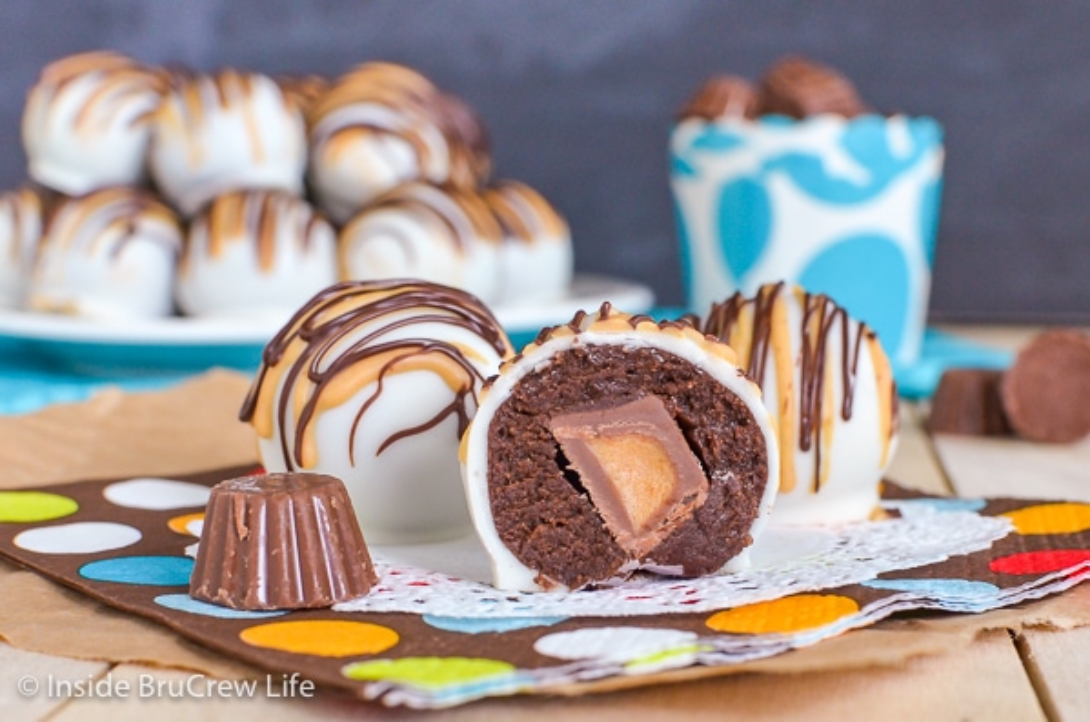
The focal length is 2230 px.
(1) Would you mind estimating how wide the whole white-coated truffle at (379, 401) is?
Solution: I'd say 4.3 cm.
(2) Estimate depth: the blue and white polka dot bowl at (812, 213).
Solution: 54.8 cm or so.
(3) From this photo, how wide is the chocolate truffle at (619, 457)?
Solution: The chocolate truffle at (619, 457): about 4.8 cm.
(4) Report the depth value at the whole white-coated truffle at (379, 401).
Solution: I'd say 36.7 cm.
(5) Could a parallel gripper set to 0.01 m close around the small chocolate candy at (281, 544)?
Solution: Nope
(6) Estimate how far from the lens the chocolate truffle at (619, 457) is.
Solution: About 34.2 cm from the camera.
